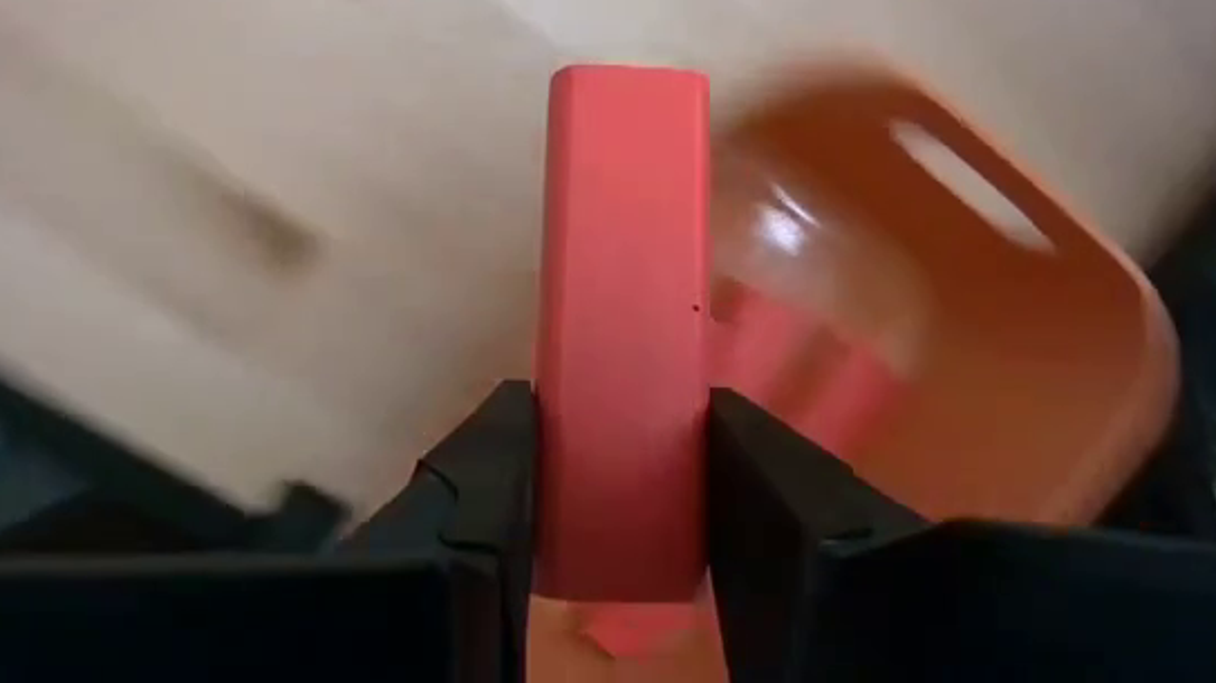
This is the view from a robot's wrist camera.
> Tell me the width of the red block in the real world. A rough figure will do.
1 inch
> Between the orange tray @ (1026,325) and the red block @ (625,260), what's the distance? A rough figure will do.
7 inches
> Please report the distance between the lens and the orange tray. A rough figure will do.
9 inches
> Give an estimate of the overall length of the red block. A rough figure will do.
3 inches
